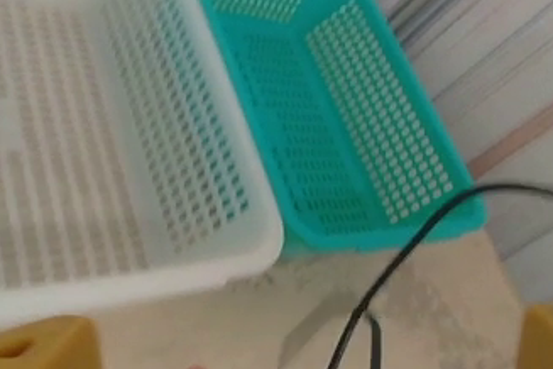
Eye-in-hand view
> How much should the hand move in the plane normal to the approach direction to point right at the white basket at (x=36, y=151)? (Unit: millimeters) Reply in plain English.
Aligning the claw with the white basket at (x=36, y=151) in the gripper's own frame takes 197 mm to the left and 178 mm down.
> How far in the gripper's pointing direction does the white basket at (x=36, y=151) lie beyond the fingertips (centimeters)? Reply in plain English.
Along the tool axis, the white basket at (x=36, y=151) sits beyond the tool tip by 35.0 cm.
